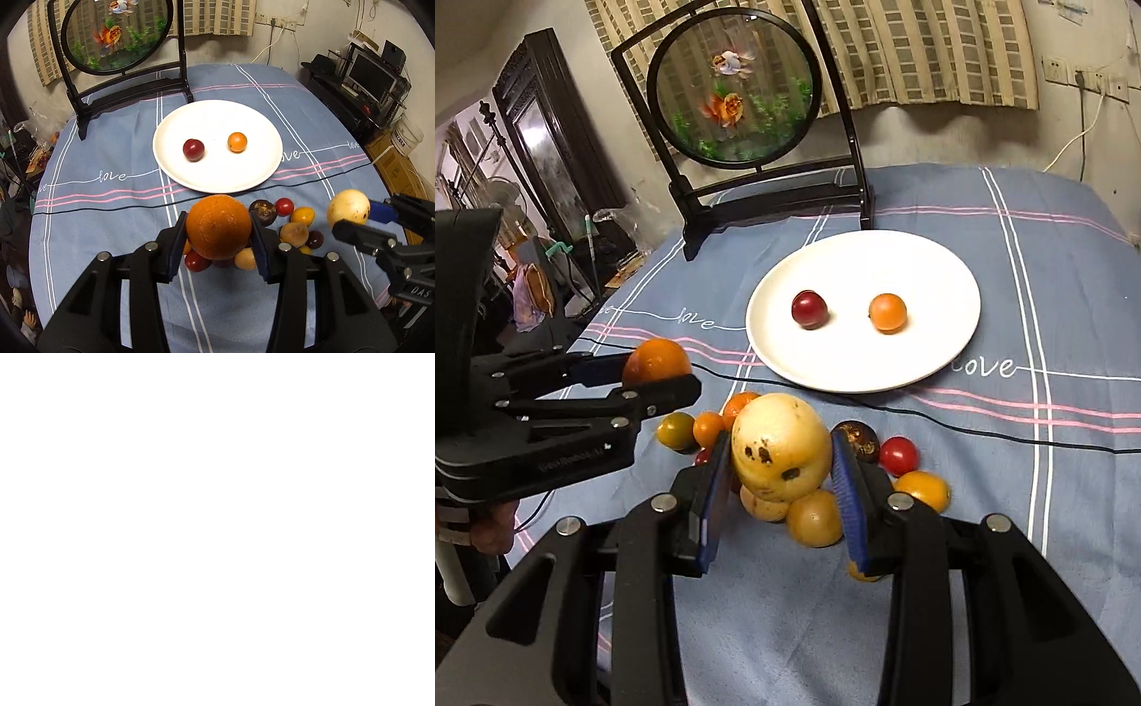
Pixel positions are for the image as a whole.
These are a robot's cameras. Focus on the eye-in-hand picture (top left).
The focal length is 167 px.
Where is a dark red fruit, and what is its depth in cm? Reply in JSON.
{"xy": [194, 150], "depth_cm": 28.7}
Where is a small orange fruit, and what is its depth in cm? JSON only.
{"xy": [237, 142], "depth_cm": 30.7}
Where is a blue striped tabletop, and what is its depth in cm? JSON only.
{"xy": [108, 216], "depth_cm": 24.2}
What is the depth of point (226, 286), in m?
0.196
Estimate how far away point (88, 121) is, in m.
0.392
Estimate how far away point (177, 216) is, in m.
0.258
